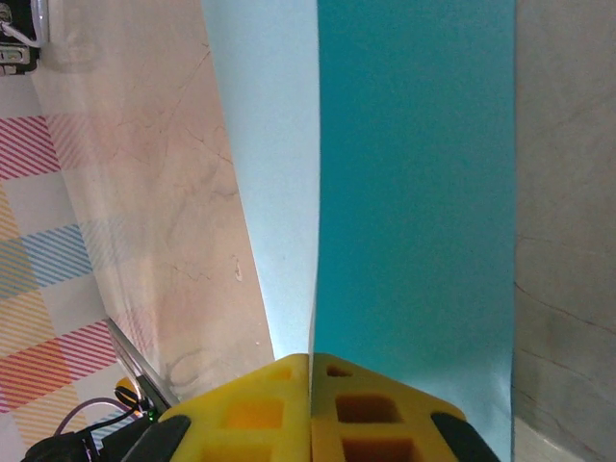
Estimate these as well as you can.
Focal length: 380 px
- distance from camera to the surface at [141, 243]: 298 mm
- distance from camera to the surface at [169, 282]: 267 mm
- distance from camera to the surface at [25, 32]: 355 mm
